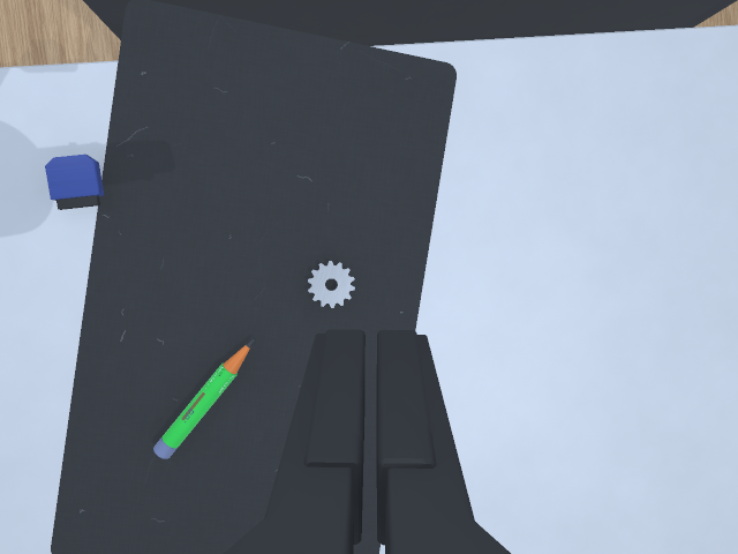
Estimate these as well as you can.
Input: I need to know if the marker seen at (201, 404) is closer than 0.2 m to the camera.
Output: no
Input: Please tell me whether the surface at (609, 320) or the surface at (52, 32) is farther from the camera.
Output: the surface at (52, 32)
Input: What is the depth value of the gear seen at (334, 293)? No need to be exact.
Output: 0.39 m
